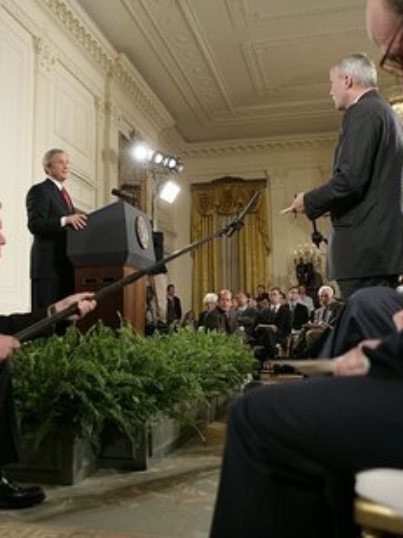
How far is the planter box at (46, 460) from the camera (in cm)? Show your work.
Opposite edges: (8, 469), (94, 469)
Actual span ≈ 36.1 cm
Apparent span = 94 − 8 = 86 px
Focal length ≈ 590 px
Distance = focal length × actual span ÷ apparent span = 590 × 36.1 ÷ 86 = 247.7 cm
